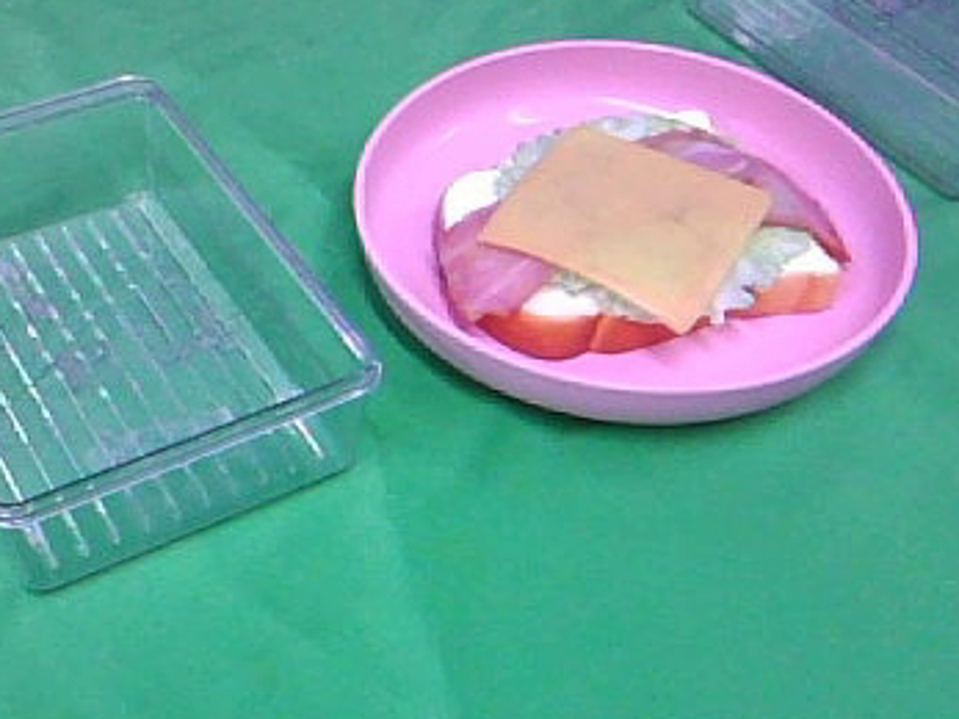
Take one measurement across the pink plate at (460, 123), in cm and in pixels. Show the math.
Real size ~ 20.8 cm
Edges: (360, 232), (916, 232)
Size in the image = 916 - 360 = 556 px
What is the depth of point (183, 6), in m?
0.668
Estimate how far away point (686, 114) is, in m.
0.579
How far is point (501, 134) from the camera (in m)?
0.584
